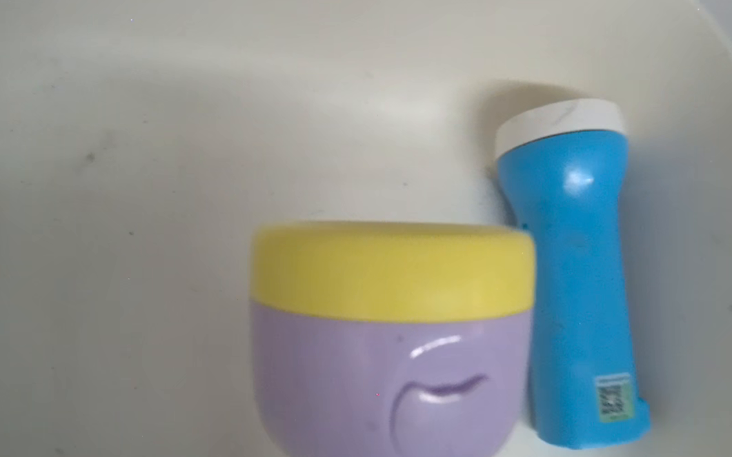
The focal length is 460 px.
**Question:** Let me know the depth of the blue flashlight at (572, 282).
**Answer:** 16.3 centimetres or so.

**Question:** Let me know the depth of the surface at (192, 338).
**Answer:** 15.6 centimetres or so.

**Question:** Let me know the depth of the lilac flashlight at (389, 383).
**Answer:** 5.9 centimetres or so.

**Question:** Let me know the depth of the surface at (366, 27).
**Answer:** 16.7 centimetres or so.

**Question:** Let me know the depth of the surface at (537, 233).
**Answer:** 17.2 centimetres or so.

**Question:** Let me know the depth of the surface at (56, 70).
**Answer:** 16.8 centimetres or so.

